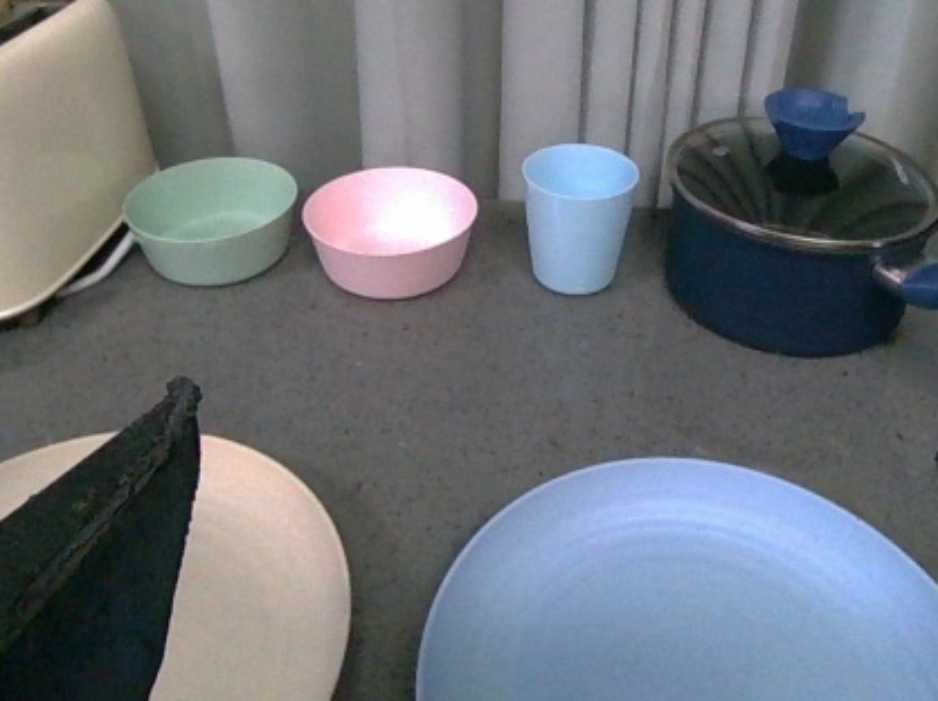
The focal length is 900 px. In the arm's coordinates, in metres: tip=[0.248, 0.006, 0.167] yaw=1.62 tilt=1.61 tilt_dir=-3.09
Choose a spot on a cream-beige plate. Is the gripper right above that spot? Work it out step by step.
Cream-beige plate: pixel (244, 583)
Spot straight below the gripper: below the image
Gap right in the image ≈ -0.122 m
Gap up in the image ≈ 0.190 m
Image right, in the arm's axes = (cos(yaw), sin(yaw)) = (cos(1.62), sin(1.62)) = (-0.049, 0.999)
Image up, in the arm's axes = (-sin(yaw), cos(yaw)) = (-0.999, -0.049)
Move = gap right * image right + gap up * image up = -0.122 * (-0.049, 0.999) + 0.190 * (-0.999, -0.049) = (-0.184, -0.131) m
New position = tip + move = (0.248, 0.006) + (-0.184, -0.131) = (0.064, -0.125) m
Distance to move = sqrt((-0.184)^2 + (-0.131)^2) = 0.226 m
Lined up (within 0.02 m)? 0.226 >= 0.02, so no
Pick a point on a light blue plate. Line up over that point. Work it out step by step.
Light blue plate: pixel (714, 618)
Spot straight below the gripper: below the image
Gap right in the image ≈ 0.080 m
Gap up in the image ≈ 0.181 m
Image right, in the arm's axes = (cos(yaw), sin(yaw)) = (cos(1.62), sin(1.62)) = (-0.049, 0.999)
Image up, in the arm's axes = (-sin(yaw), cos(yaw)) = (-0.999, -0.049)
Move = gap right * image right + gap up * image up = 0.080 * (-0.049, 0.999) + 0.181 * (-0.999, -0.049) = (-0.185, 0.071) m
New position = tip + move = (0.248, 0.006) + (-0.185, 0.071) = (0.063, 0.077) m
Distance to move = sqrt((-0.185)^2 + 0.071^2) = 0.198 m
Lined up before moving (within 0.02 m)? 0.198 >= 0.02, so no
